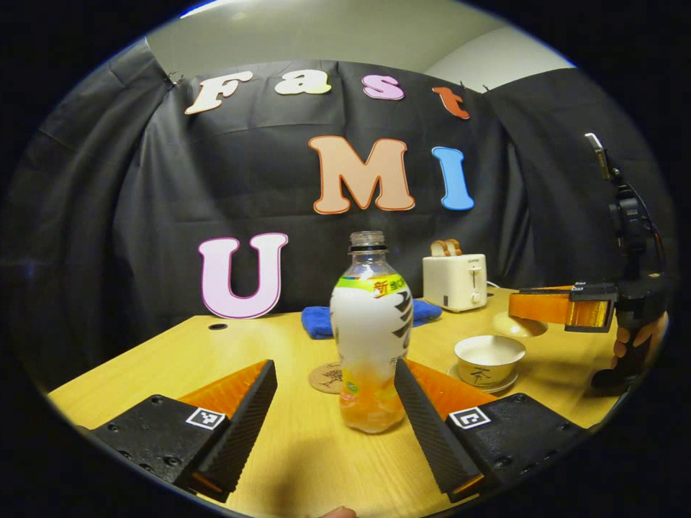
| the point at 241,350 or the round coaster at 324,380 in front | round coaster at 324,380 |
| the point at 198,399 or the point at 366,271 in front | point at 198,399 |
| the point at 381,296 or the point at 281,137 in front | point at 381,296 |
| the point at 454,273 or the point at 340,142 in front | point at 454,273 |
| the point at 366,271 distance from the round coaster at 324,380 (cm) | 22.4 |
